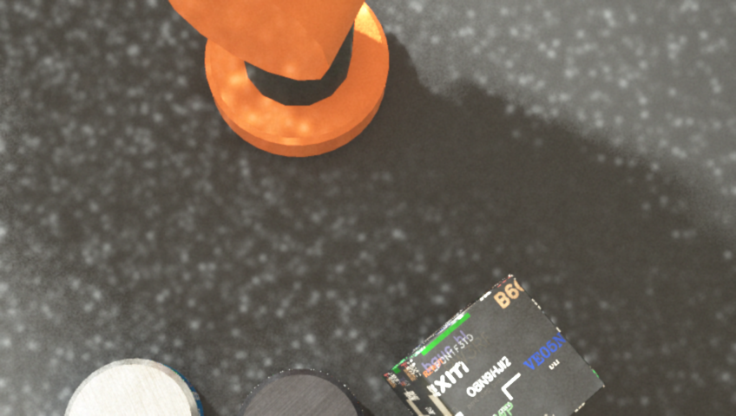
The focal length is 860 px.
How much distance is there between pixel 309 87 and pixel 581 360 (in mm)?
256

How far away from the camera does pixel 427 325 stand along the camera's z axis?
60.0 centimetres

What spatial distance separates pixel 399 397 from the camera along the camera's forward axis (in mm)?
581

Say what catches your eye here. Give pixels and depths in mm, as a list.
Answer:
- box (496,363): 411 mm

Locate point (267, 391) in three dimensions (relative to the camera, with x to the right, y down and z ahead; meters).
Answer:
(-0.064, 0.117, 0.550)

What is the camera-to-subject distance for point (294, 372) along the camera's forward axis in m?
0.555

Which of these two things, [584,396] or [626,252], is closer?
[584,396]

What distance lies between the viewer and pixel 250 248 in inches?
23.86

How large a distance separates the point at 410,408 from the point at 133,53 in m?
0.325

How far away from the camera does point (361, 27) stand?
2.009ft

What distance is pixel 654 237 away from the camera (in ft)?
2.048

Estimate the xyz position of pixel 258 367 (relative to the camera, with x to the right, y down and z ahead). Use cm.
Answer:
(-7.5, 10.9, 58.7)

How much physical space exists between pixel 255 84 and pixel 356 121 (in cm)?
7.4

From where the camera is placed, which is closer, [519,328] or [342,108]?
[519,328]

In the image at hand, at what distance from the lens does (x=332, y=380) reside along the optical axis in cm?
55.6

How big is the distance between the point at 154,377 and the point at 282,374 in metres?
0.081

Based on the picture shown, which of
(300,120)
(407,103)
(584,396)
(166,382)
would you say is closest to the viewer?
(584,396)

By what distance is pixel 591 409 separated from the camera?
593 millimetres
